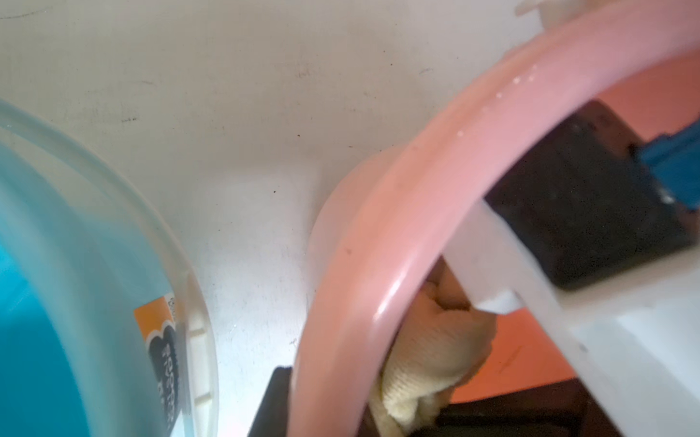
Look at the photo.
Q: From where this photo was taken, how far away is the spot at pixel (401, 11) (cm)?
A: about 29.7 cm
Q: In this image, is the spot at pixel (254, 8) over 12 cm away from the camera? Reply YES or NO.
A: YES
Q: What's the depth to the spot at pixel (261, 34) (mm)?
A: about 263 mm
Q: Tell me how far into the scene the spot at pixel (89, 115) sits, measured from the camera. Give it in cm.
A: about 22.4 cm
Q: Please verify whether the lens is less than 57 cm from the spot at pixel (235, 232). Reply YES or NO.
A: YES
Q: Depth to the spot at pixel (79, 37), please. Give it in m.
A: about 0.225 m
